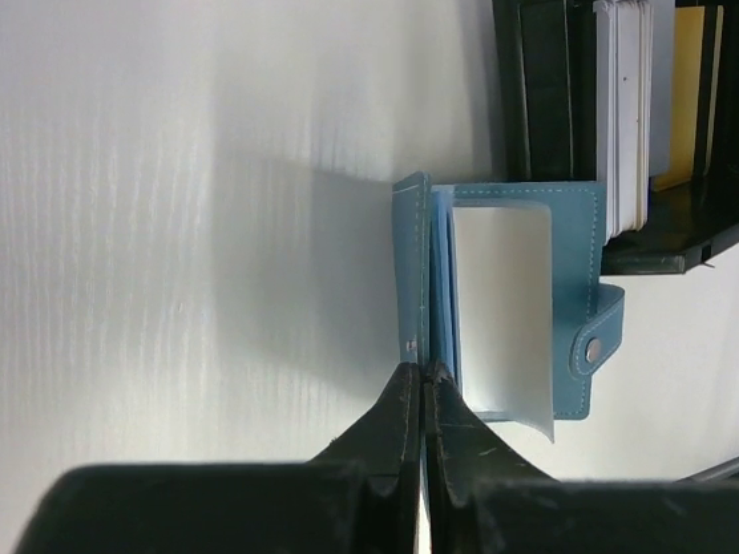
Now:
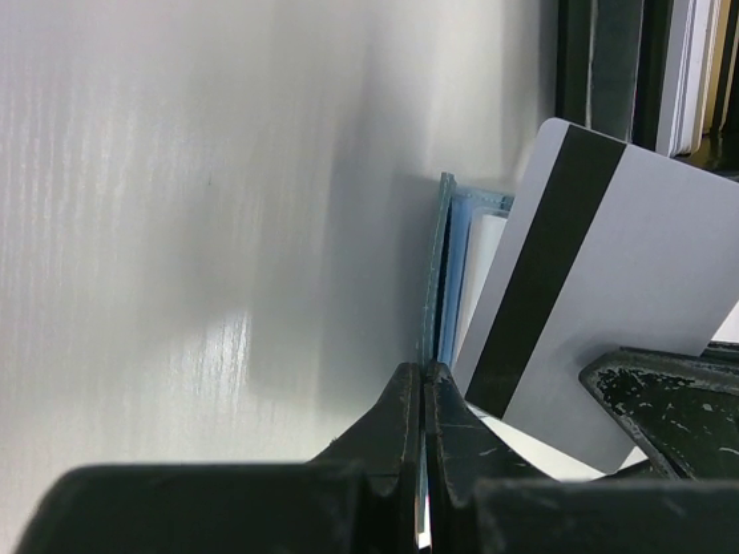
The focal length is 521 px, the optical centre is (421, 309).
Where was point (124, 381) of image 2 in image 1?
hidden
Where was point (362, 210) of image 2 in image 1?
[318, 309]
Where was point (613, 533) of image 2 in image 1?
on the gripper
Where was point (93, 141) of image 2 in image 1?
[78, 295]
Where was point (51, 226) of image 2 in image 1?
[50, 362]
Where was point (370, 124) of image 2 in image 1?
[318, 237]
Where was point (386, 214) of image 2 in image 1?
[342, 308]
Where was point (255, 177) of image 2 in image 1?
[216, 298]
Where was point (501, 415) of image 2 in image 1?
hidden
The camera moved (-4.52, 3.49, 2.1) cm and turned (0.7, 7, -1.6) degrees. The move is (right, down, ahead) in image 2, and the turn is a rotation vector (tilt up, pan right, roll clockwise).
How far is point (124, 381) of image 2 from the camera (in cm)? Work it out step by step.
Match in image 1: hidden, so can't triangulate
Estimated depth ~ 14.3 cm
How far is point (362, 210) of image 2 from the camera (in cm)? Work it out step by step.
Match in image 1: (318, 309)
Lens distortion: small
With the camera's turn undone = (318, 309) rotated by (-0.7, -7, 1.6) degrees = (250, 312)
Disparity in x = 250 - 362 = -112 px
Pixels from centre = 250 - 421 = -171 px
Depth = (focal length * move right - pixels from centre * move ahead) / disparity = (521 * (-4.52) - (-171) * 2.1) / (-112) = (-2354.92 - (-359.1)) / (-112) = -1995.82 / (-112) = 17.8 cm
